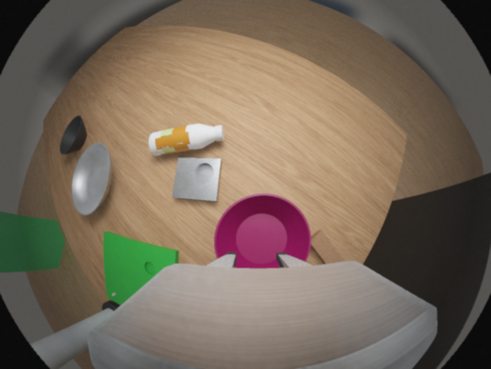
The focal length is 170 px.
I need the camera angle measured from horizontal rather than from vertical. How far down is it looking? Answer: 77 degrees.
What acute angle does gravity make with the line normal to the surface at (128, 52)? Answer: 0 degrees.
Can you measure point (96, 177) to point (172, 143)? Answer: 10.9 inches.
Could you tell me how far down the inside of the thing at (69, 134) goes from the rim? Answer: 2.0 inches.
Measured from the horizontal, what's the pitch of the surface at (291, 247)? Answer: 61 degrees.
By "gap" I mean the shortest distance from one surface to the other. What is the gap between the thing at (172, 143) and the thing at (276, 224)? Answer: 4.8 inches.
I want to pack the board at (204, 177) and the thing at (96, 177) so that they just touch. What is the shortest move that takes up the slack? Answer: 6.5 inches.
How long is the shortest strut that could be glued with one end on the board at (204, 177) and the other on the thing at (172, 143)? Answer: 0.5 inches.
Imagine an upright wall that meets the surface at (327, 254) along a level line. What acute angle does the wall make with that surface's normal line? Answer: 0 degrees.
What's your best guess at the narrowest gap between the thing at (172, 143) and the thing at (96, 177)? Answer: 4.5 inches.
